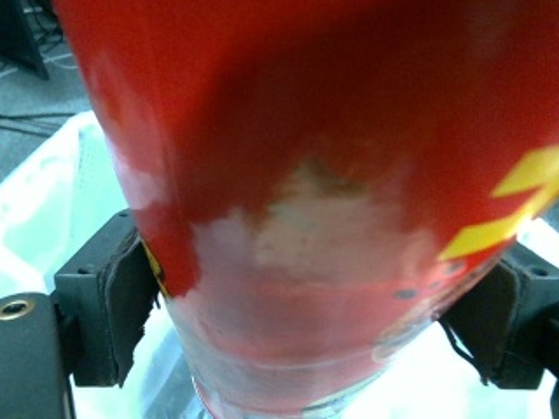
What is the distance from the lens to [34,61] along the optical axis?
1320 millimetres

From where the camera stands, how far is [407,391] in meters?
0.38

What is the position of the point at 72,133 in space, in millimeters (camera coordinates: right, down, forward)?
(-99, -36, 175)

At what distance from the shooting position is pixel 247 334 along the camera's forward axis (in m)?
0.07

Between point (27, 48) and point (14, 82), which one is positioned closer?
point (27, 48)

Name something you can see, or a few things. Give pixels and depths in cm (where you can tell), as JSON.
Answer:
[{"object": "red can", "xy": [341, 175]}, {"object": "white liner", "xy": [18, 227], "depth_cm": 14.8}]

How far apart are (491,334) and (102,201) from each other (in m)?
0.19

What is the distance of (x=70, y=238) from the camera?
0.18m

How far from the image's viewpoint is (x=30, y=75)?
60.47 inches

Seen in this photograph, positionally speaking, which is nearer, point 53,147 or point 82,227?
point 53,147

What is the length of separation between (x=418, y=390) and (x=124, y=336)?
1.246 feet

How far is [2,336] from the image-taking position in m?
0.06

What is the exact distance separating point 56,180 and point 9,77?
1.79m

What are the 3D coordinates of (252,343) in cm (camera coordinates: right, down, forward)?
(-0.5, 2.6, 7.3)

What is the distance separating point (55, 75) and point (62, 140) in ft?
5.62

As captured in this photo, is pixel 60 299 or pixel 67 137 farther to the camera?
pixel 67 137

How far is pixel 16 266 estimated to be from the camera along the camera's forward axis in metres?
0.14

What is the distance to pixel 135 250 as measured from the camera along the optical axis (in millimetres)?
81
